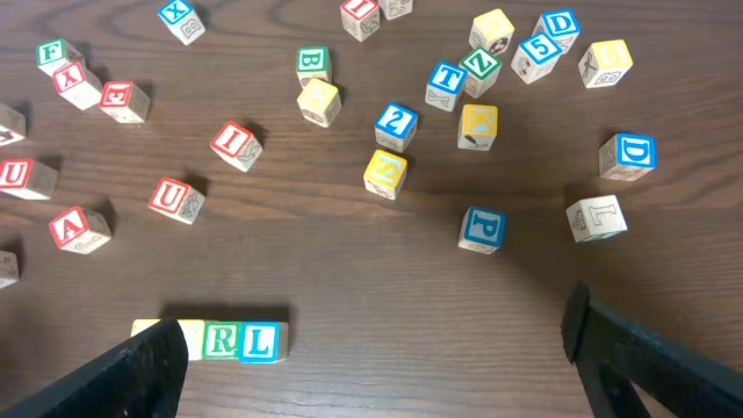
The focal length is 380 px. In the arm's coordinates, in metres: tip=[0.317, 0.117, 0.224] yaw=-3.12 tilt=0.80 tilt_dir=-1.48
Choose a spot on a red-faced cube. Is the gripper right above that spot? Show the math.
Red-faced cube: at (81, 232)
Where the gripper would land: (389, 349)
Error right in the image ≈ -0.268 m
Error up in the image ≈ 0.094 m
Image right, in the arm's axes = (cos(yaw), sin(yaw)) = (cos(-3.12), sin(-3.12)) = (-1.000, -0.022)
Image up, in the arm's axes = (-sin(yaw), cos(yaw)) = (0.022, -1.000)
Move = error right × image right + error up × image up = -0.268 × (-1.000, -0.022) + 0.094 × (0.022, -1.000) = (0.270, -0.088) m
Goal = tip + move = (0.317, 0.117) + (0.270, -0.088) = (0.587, 0.029) m
Length of the move = √(0.270² + (-0.088)²) = 0.284 m
Lined up (within 0.02 m)? 0.284 ≥ 0.02, so no
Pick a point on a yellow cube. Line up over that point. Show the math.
Yellow cube: at (491, 33)
Where the gripper would land: (389, 349)
Error right in the image ≈ 0.105 m
Error up in the image ≈ 0.288 m
Image right, in the arm's axes = (cos(yaw), sin(yaw)) = (cos(-3.12), sin(-3.12)) = (-1.000, -0.022)
Image up, in the arm's axes = (-sin(yaw), cos(yaw)) = (0.022, -1.000)
Move = error right × image right + error up × image up = 0.105 × (-1.000, -0.022) + 0.288 × (0.022, -1.000) = (-0.099, -0.290) m
Goal = tip + move = (0.317, 0.117) + (-0.099, -0.290) = (0.218, -0.173) m
Length of the move = √((-0.099)² + (-0.290)²) = 0.306 m
Lined up to begin with (within 0.02 m)? 0.306 ≥ 0.02, so no
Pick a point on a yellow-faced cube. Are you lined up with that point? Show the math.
Yellow-faced cube: at (386, 173)
Where the gripper would land: (389, 349)
Error right in the image ≈ 0.000 m
Error up in the image ≈ 0.143 m
Image right, in the arm's axes = (cos(yaw), sin(yaw)) = (cos(-3.12), sin(-3.12)) = (-1.000, -0.022)
Image up, in the arm's axes = (-sin(yaw), cos(yaw)) = (0.022, -1.000)
Move = error right × image right + error up × image up = 0.000 × (-1.000, -0.022) + 0.143 × (0.022, -1.000) = (0.003, -0.143) m
Goal = tip + move = (0.317, 0.117) + (0.003, -0.143) = (0.320, -0.026) m
Length of the move = √(0.003² + (-0.143)²) = 0.143 m
Lined up (within 0.02 m)? 0.143 ≥ 0.02, so no
